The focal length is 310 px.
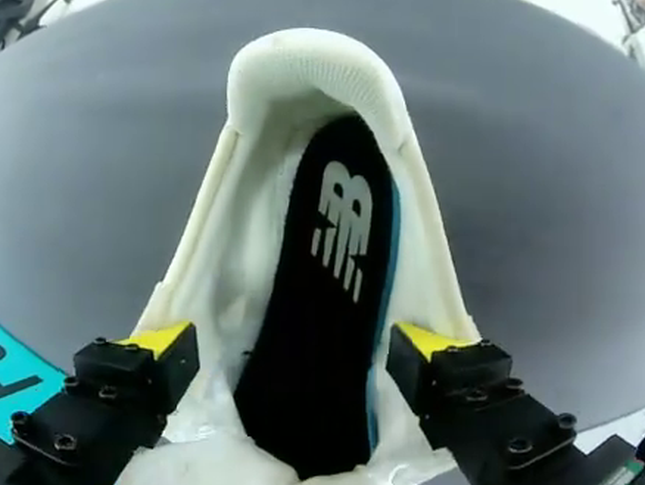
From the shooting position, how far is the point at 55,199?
19.4 cm

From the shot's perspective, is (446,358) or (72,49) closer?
(446,358)

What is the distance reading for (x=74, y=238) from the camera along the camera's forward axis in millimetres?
192

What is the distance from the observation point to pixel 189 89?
0.18 metres

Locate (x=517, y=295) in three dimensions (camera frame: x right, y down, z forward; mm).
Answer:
(125, 37, 170)

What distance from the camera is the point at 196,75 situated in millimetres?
182

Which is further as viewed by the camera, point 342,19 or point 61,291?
point 61,291

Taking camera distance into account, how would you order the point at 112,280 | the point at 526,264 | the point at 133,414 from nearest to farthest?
the point at 133,414
the point at 526,264
the point at 112,280

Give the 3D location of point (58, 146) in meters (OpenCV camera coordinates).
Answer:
(-0.235, -0.079, 0.193)

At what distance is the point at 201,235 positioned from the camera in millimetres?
102

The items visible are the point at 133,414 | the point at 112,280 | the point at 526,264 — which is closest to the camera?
the point at 133,414

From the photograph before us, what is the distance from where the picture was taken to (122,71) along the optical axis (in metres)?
0.19

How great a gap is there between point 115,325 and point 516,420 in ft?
0.79

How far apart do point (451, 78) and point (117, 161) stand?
0.797ft

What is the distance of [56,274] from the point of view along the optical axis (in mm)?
195

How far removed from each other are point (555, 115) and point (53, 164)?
41.2cm

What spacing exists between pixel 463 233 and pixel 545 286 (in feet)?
0.25

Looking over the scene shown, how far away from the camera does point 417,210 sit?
3.82 inches

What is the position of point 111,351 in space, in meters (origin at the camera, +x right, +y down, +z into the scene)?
(-0.058, 0.033, 0.069)

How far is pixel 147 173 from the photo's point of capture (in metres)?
0.18

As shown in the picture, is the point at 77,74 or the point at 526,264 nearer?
the point at 526,264

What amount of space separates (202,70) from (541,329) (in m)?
0.30

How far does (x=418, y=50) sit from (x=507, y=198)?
0.11 metres
